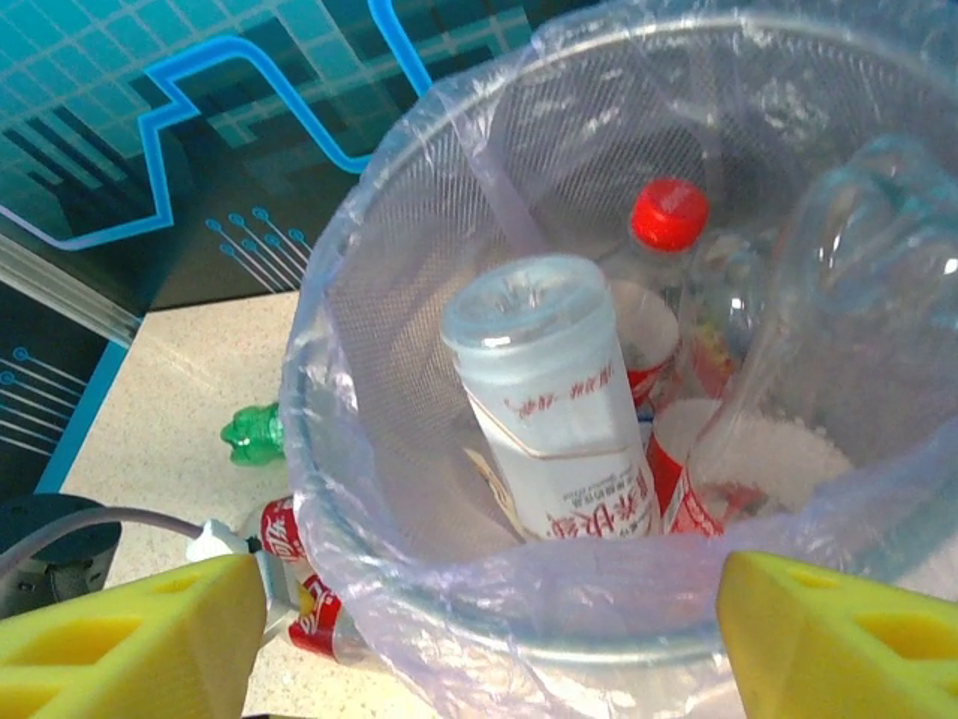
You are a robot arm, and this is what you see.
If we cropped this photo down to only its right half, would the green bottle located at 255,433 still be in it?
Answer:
No.
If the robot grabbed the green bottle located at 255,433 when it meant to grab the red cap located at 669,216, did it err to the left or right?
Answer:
Left.
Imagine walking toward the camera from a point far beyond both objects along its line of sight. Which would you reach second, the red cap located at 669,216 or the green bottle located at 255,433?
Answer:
The red cap.
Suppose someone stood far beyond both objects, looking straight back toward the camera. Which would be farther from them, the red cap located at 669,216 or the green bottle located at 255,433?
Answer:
The red cap.
